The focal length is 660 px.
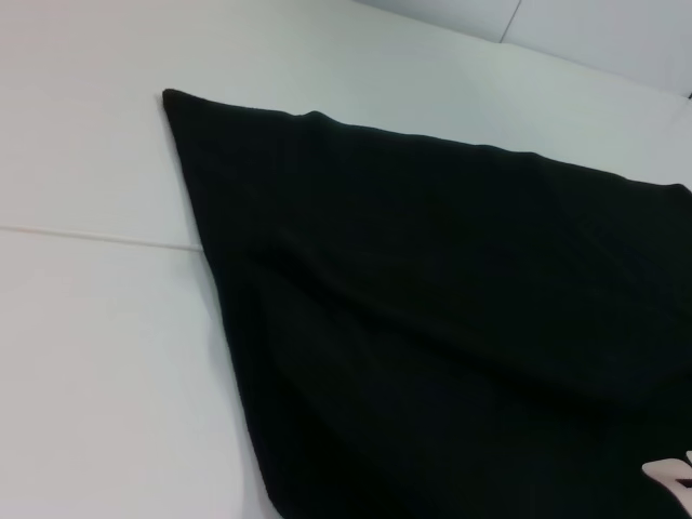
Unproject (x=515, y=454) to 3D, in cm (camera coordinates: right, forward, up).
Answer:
(7.8, 29.5, -8.5)

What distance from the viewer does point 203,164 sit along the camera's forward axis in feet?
1.31

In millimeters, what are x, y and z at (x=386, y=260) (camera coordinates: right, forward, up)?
(28, 387, 2)

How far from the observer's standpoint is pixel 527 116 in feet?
2.36

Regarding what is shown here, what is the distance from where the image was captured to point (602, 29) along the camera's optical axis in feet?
3.27

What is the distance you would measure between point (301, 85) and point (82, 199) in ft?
0.89

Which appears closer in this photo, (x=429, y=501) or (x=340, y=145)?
(x=429, y=501)

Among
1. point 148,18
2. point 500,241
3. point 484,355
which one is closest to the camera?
point 484,355

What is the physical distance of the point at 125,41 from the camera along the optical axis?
503mm

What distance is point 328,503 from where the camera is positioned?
0.24m

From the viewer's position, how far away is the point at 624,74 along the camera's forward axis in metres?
1.05

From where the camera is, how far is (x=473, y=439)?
291 mm

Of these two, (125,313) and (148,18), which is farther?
(148,18)

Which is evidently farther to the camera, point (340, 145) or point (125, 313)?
point (340, 145)

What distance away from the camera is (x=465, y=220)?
0.47m

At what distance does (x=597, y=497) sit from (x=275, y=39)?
493 mm

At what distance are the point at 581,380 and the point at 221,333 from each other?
19.6 centimetres

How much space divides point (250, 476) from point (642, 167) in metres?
0.62

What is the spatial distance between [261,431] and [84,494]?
2.62 inches

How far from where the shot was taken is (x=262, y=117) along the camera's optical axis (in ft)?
1.57

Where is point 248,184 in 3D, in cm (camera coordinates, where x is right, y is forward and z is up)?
(-5.5, 39.8, 4.8)

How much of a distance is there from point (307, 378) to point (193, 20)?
1.389 ft

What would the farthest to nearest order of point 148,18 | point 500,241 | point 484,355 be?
point 148,18
point 500,241
point 484,355
